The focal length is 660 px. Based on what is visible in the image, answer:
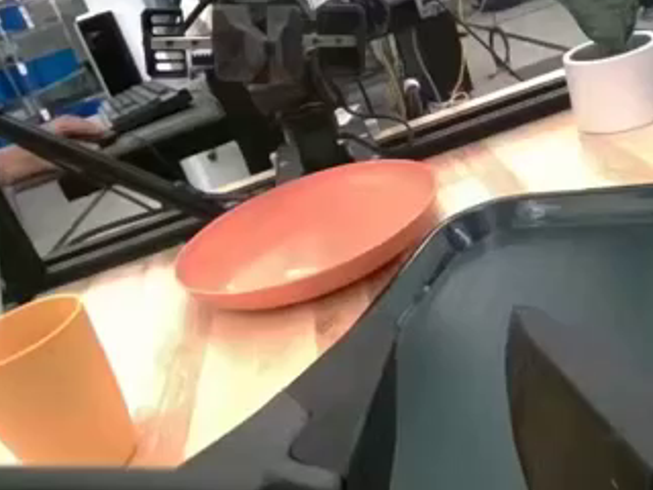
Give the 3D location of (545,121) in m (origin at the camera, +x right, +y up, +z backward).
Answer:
(0.248, 0.139, -0.718)

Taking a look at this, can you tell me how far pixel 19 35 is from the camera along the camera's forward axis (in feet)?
10.945

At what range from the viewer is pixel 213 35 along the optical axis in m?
0.542

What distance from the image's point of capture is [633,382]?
0.074 m

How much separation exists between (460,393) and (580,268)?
0.132 metres

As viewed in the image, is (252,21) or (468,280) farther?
(252,21)

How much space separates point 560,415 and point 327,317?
423mm

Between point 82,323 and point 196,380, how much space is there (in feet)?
0.349

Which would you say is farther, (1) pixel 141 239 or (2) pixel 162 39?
(1) pixel 141 239

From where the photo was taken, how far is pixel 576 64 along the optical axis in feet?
2.055

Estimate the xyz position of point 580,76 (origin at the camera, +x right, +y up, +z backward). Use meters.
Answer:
(0.253, 0.167, -0.627)

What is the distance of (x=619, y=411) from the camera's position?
0.067 metres

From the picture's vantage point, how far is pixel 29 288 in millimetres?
792

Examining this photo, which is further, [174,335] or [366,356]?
[174,335]

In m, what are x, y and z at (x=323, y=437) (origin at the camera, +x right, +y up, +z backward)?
(0.000, -0.019, -0.064)

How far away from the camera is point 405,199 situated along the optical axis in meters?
0.618

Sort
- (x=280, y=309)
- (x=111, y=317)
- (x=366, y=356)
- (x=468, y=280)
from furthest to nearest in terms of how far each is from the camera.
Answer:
(x=111, y=317), (x=280, y=309), (x=468, y=280), (x=366, y=356)

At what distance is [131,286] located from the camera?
71.1 cm

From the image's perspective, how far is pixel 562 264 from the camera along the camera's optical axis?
440mm

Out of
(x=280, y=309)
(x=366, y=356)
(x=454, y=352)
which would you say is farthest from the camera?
(x=280, y=309)

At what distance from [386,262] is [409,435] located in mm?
206

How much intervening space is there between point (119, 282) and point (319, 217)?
0.232 meters

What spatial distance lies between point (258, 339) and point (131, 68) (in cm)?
153.4
